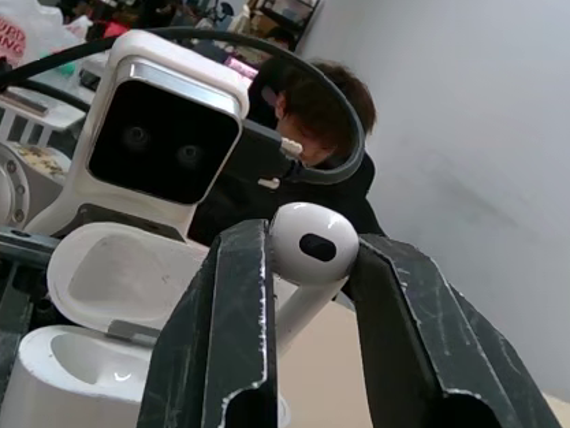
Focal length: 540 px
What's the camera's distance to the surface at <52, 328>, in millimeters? 127 mm.
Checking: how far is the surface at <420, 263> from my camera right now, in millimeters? 81 mm.
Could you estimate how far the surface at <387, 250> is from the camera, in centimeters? 8.7 cm.
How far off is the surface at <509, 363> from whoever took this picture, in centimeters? 6.4 cm.
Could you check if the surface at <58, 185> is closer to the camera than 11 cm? No.
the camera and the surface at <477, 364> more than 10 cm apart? No.
